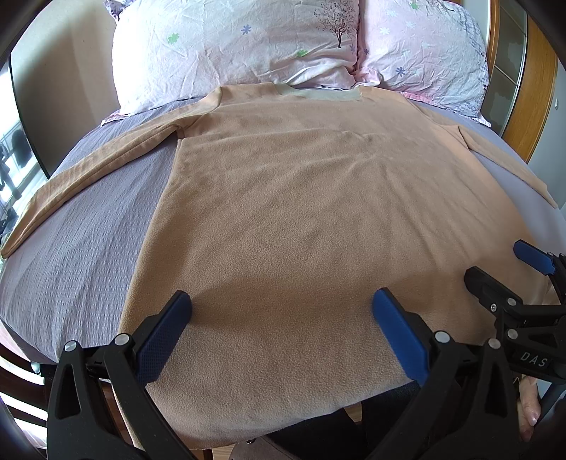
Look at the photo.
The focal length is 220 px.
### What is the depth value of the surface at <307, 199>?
about 0.146 m

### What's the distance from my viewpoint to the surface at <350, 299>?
about 0.107 m

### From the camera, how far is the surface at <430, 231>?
about 0.131 m

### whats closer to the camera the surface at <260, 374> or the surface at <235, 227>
the surface at <260, 374>

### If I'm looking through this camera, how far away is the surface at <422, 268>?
about 0.116 m

